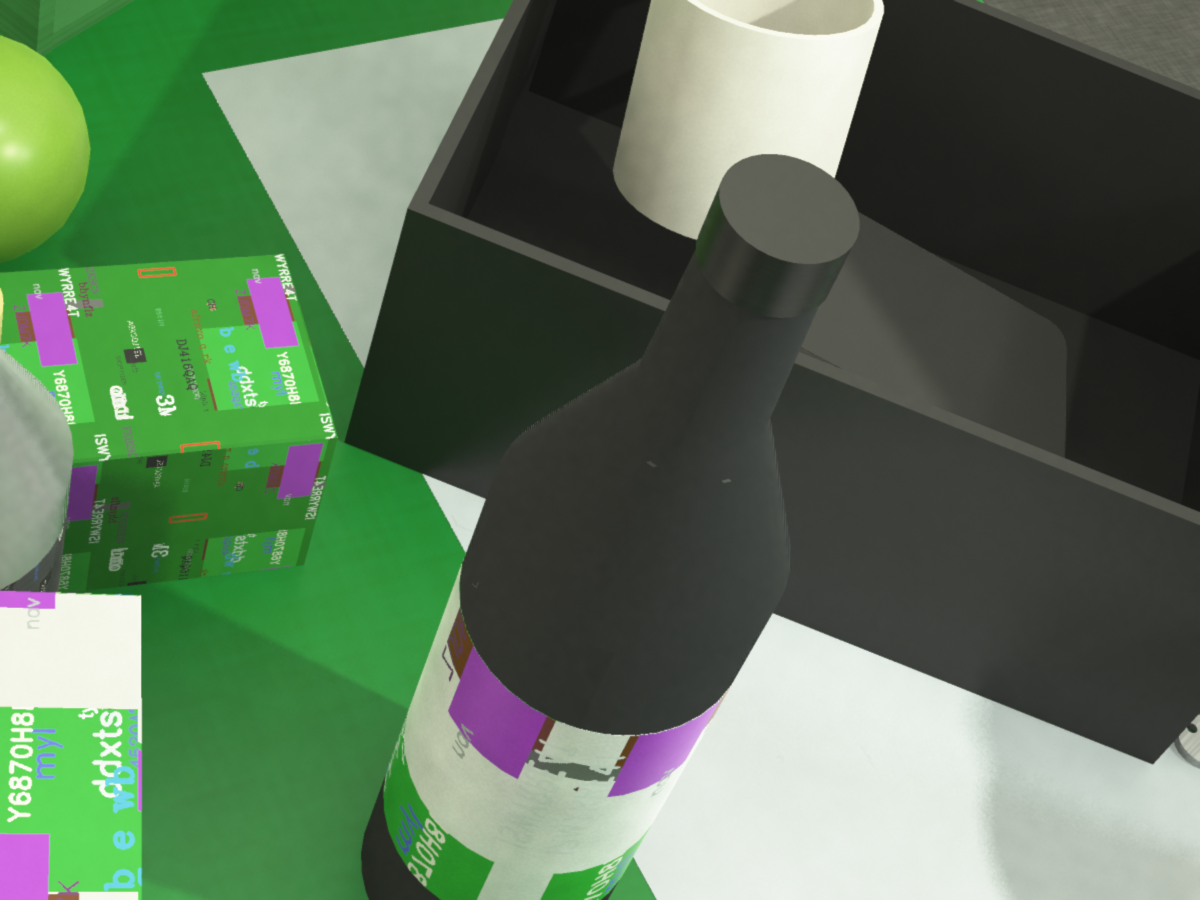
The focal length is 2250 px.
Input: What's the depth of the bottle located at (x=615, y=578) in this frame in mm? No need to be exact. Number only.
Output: 514
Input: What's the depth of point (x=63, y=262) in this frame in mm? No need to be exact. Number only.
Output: 789
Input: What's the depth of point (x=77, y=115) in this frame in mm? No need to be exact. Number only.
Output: 755
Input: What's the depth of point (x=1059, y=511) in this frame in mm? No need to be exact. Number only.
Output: 696
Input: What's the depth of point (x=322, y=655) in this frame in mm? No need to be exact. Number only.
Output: 720
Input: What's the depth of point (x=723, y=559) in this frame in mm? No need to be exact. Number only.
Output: 515
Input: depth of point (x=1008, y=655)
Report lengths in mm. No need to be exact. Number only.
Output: 755
